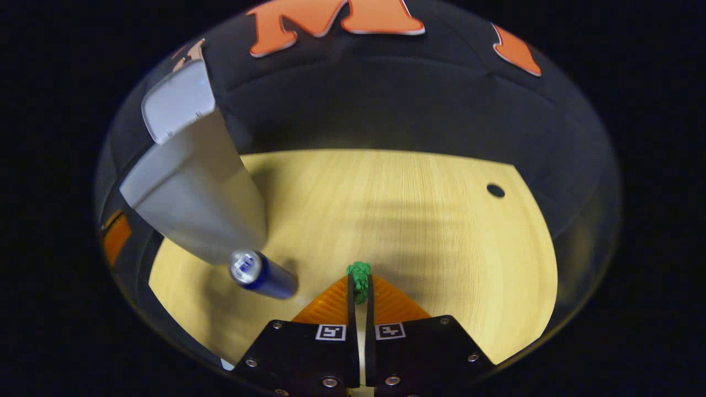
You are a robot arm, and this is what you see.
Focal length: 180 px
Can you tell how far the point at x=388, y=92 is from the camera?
322 millimetres
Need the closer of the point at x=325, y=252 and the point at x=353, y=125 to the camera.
the point at x=325, y=252
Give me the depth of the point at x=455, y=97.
277 millimetres
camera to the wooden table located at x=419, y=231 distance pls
313 millimetres
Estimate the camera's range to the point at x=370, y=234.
327 millimetres
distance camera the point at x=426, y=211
344 millimetres
